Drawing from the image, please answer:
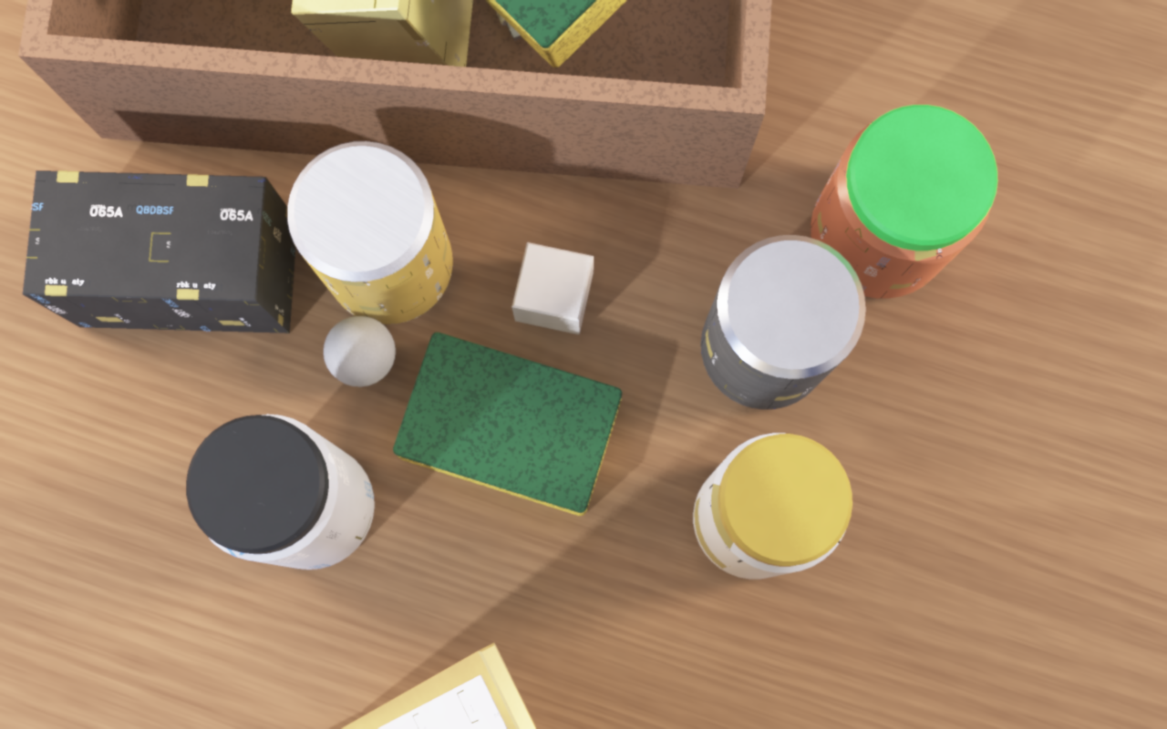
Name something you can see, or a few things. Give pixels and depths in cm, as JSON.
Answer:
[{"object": "can", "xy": [781, 321], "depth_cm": 66.9}]

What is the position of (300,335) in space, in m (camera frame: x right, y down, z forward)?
(-0.164, -0.017, 0.780)

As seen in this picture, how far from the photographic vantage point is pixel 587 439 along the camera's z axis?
0.74 m

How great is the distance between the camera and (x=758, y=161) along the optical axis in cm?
80.0

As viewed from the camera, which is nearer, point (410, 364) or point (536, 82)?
point (536, 82)

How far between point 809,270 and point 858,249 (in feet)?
0.17

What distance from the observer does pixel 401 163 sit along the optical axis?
0.68 meters

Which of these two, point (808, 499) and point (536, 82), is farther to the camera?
point (536, 82)

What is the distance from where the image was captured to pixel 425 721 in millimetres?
618

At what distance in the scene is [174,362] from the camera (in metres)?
0.78

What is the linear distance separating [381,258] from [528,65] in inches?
7.69

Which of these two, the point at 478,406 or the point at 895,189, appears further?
the point at 478,406

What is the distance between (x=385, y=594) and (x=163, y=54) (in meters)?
0.31

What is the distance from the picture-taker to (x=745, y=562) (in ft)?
2.12

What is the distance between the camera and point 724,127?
701mm

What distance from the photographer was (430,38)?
2.423ft

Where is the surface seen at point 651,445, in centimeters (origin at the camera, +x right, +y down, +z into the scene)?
(3.9, 4.6, 76.8)

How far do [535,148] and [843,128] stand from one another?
18.9cm
